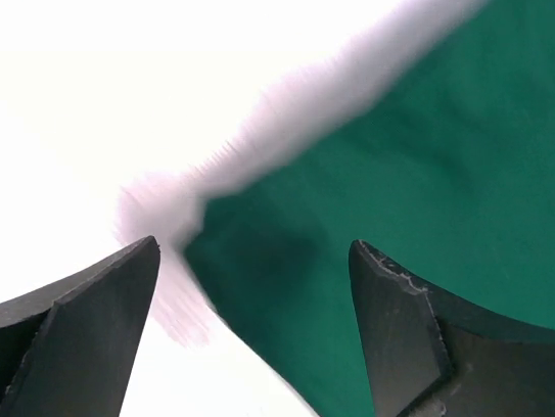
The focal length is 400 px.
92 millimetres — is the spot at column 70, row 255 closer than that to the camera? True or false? false
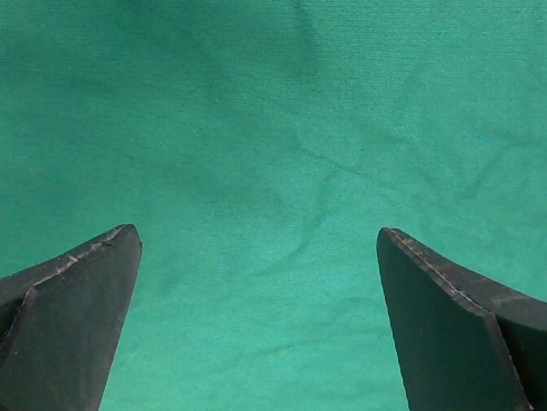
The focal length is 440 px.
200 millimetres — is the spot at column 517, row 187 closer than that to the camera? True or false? false
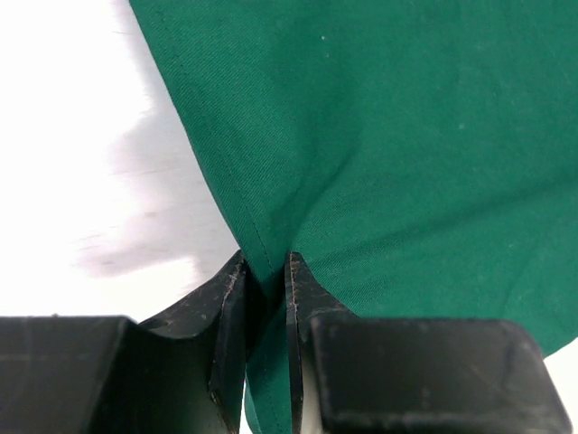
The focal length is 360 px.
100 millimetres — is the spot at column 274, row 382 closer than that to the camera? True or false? false
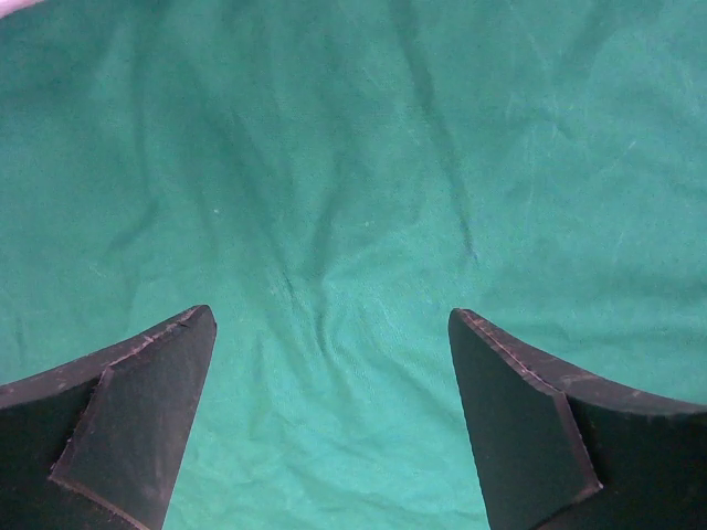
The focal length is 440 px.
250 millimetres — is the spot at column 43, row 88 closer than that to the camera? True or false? true
